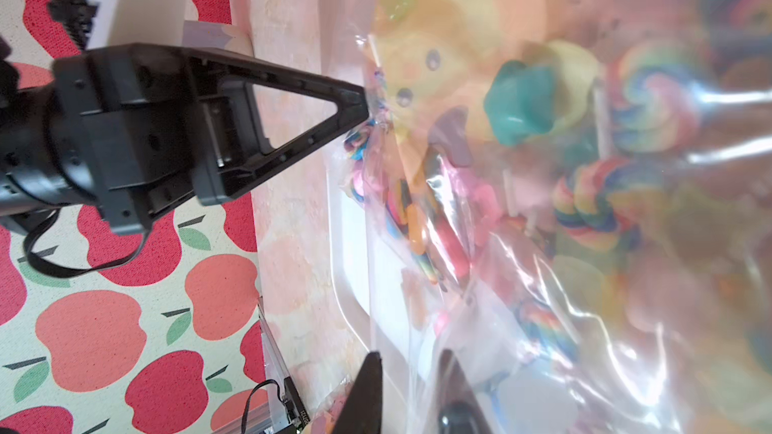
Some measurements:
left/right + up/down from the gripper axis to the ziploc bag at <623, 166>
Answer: Go 5.6 cm to the right and 5.1 cm up.
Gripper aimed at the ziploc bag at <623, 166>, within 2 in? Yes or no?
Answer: No
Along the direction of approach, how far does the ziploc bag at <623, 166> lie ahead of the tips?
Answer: 1.8 cm or so.
